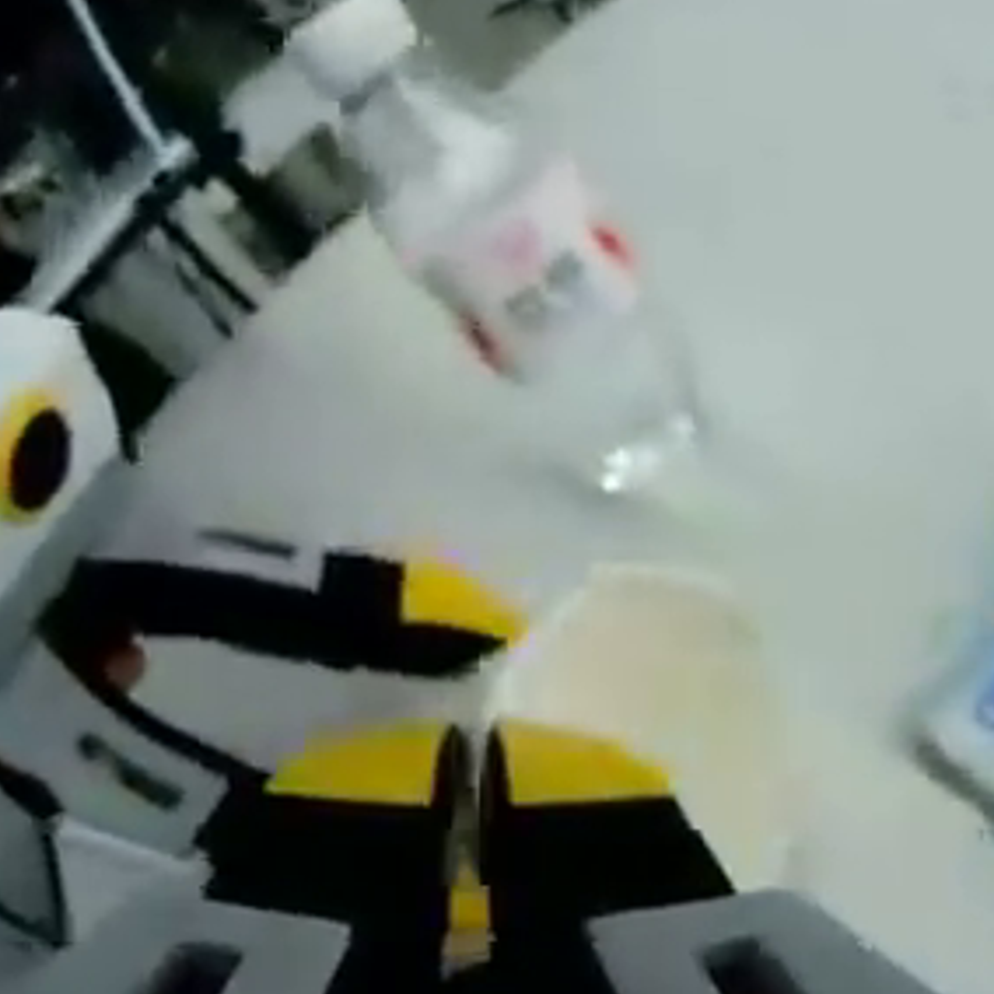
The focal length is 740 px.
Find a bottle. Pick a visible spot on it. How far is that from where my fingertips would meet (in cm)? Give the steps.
Where the fingertips would meet: pixel (520, 697), depth ≈ 12.8 cm
Bottle: pixel (488, 215), depth ≈ 18.2 cm
Ahead = object depth − fingertip depth = 18.2 − 12.8 = 5.4 cm
Right of the fingertips ≈ -0.4 cm
Down from the fingertips ≈ -10.0 cm
Total distance = √(ahead² + right² + down²) = √(5.4² + (-0.4)² + (-10.0)²) = 11.4 cm
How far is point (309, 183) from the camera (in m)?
2.03
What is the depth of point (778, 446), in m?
0.22
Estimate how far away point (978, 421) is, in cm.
18.0
